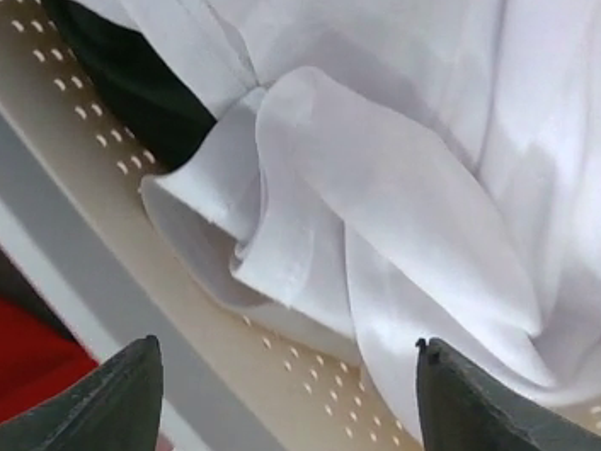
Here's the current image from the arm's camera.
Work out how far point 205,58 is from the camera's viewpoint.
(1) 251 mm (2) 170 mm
(2)
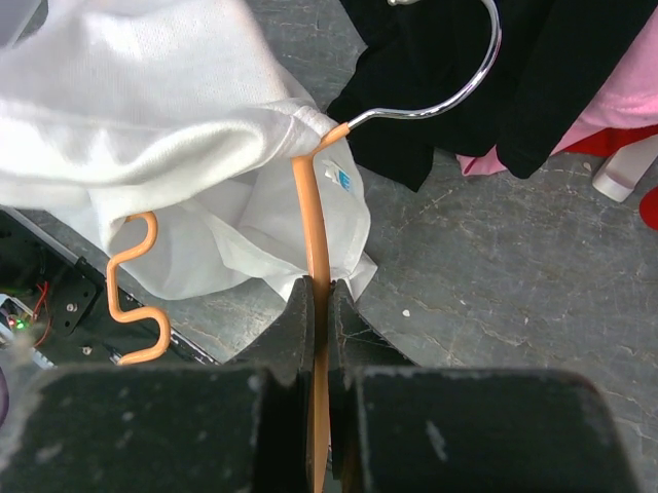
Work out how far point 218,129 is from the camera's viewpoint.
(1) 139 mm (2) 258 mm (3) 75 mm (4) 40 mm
(1)
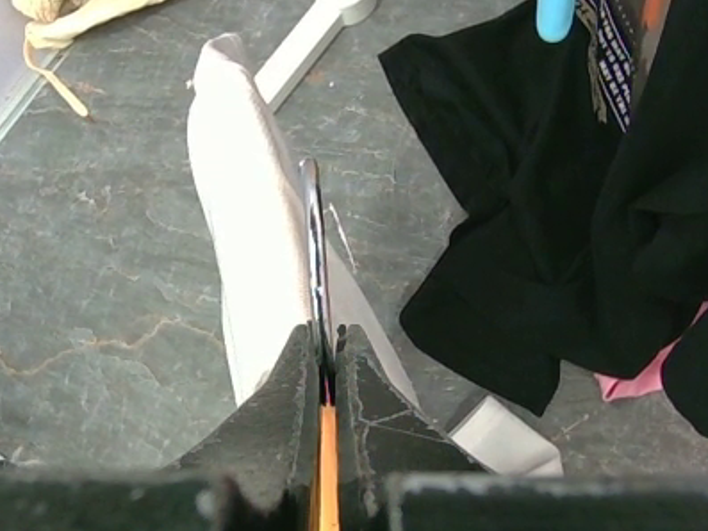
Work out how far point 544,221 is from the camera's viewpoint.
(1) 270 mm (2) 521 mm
(2)
